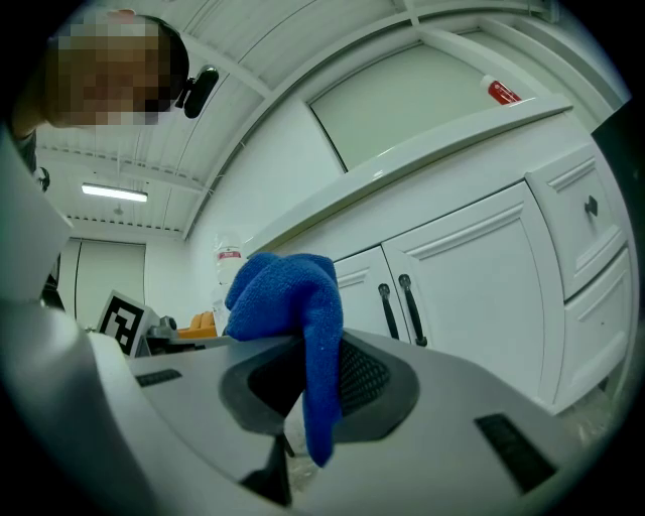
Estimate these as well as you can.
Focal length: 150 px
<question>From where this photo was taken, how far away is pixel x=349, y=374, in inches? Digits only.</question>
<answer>3.0</answer>
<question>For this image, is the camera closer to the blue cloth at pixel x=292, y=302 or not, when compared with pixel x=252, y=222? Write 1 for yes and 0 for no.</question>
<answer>1</answer>
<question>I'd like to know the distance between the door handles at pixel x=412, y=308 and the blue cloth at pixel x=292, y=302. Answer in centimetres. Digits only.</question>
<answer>21.1</answer>
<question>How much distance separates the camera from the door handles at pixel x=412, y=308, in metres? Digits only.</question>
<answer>0.210</answer>
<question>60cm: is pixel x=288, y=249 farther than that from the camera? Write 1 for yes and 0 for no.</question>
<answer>0</answer>
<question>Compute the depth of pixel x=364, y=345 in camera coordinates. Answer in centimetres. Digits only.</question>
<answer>7.3</answer>
